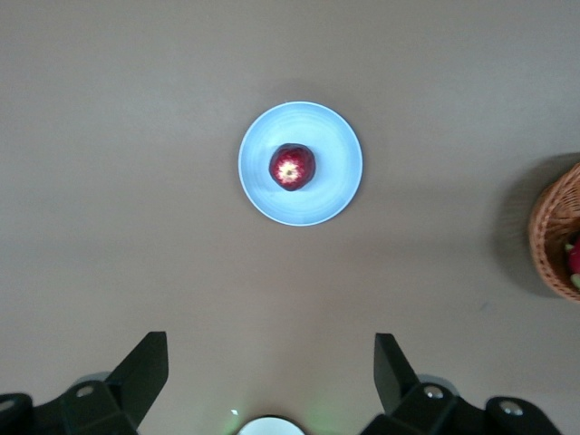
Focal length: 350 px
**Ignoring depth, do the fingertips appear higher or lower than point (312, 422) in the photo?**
higher

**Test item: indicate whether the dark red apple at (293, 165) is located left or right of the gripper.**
right

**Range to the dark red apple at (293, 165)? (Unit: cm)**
51.2

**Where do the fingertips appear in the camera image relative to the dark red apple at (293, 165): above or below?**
below

